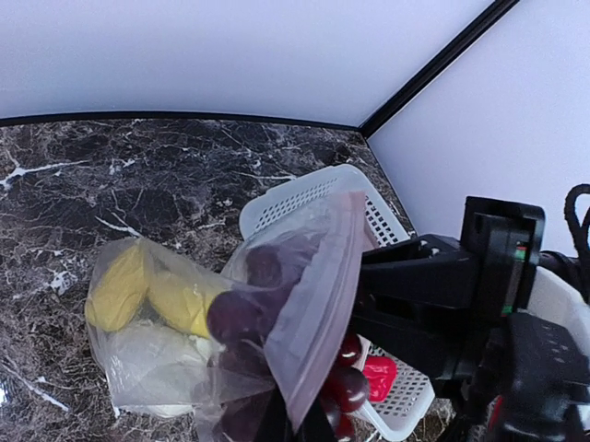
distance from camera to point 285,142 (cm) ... 60.7
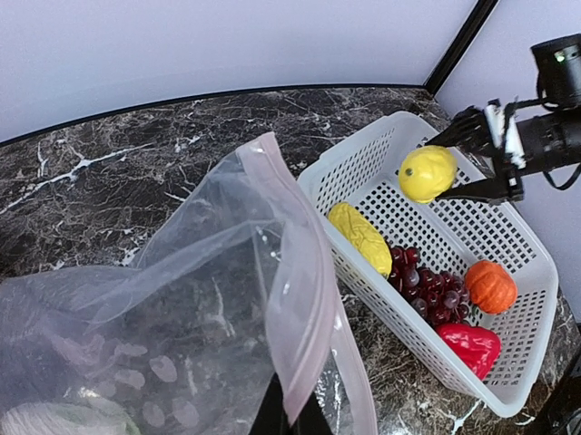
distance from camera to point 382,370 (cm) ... 31.7
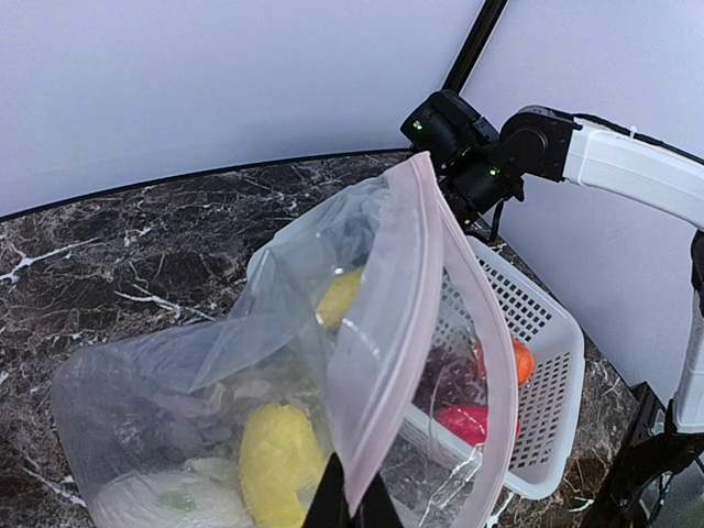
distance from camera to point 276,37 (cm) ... 46.4
